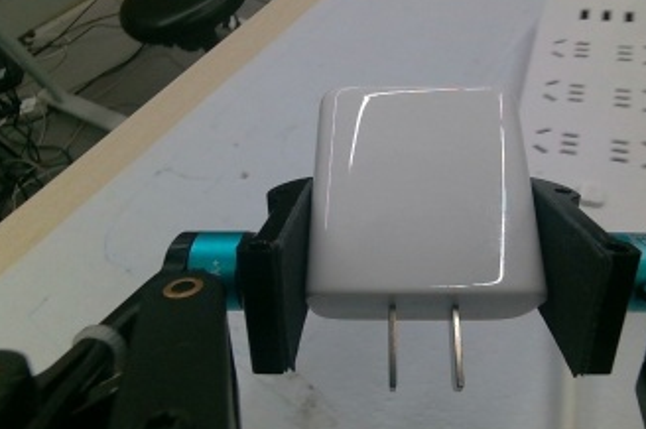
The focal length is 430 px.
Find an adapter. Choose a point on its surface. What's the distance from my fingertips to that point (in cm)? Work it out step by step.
Where the fingertips would meet: pixel (416, 235), depth: about 11.4 cm
Adapter: pixel (418, 201), depth: about 9.5 cm
Forward = object depth - fingertip depth = 9.5 - 11.4 = -1.9 cm
Right of the fingertips: about -0.1 cm
Down from the fingertips: about -0.9 cm
Distance = sqrt(forward^2 + right^2 + down^2) = sqrt((-1.9)^2 + (-0.1)^2 + (-0.9)^2) = 2.1 cm
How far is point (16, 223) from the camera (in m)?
0.324
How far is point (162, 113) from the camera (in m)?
0.366
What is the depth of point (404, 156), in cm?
9.9
